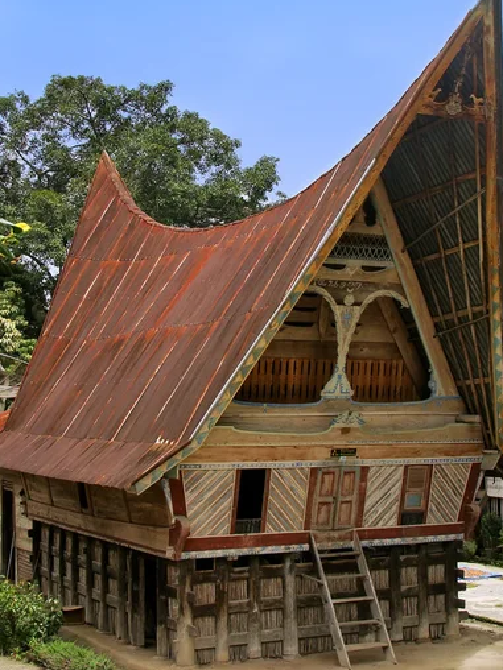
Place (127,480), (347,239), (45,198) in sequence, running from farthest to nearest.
1. (45,198)
2. (347,239)
3. (127,480)

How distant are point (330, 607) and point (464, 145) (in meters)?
7.05

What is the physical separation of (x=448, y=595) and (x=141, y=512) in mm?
5559

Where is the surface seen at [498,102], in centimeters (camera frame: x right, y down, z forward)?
(349, -330, 1488)

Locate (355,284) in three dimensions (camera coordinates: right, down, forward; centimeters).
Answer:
(163, -80, 1654)

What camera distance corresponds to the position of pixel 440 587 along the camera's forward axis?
699 inches

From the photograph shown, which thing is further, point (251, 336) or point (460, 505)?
point (460, 505)

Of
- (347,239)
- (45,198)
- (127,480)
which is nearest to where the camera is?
(127,480)

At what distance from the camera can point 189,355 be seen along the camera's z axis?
1609 centimetres

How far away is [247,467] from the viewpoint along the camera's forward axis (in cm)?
1548

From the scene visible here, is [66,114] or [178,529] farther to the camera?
[66,114]

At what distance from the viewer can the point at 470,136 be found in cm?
1553

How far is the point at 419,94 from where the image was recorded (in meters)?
14.3

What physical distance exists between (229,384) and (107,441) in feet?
10.1

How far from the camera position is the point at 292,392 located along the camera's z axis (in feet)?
55.4

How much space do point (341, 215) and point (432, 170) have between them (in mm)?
2590

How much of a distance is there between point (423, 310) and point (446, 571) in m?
4.47

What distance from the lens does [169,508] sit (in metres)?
14.8

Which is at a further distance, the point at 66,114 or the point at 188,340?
the point at 66,114

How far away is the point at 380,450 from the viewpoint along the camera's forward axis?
16.7 metres

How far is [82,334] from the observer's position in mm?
20843

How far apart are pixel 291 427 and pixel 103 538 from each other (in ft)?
12.8

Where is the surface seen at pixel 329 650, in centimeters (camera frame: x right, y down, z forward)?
(121, 492, 1649)
